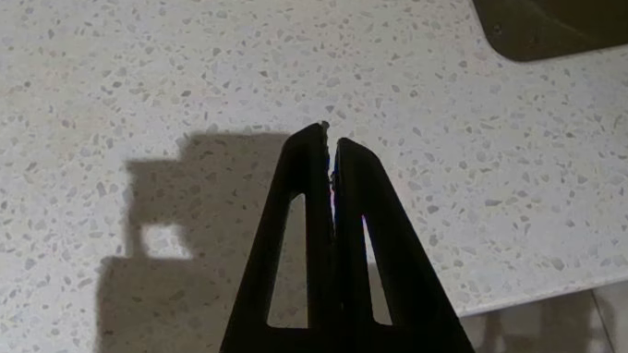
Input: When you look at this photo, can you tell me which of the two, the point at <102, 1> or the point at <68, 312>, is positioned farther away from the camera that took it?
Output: the point at <102, 1>
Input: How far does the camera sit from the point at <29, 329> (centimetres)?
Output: 22.4 centimetres
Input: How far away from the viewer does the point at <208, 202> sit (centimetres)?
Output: 24.6 centimetres
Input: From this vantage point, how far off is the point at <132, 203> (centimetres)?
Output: 24.3 centimetres
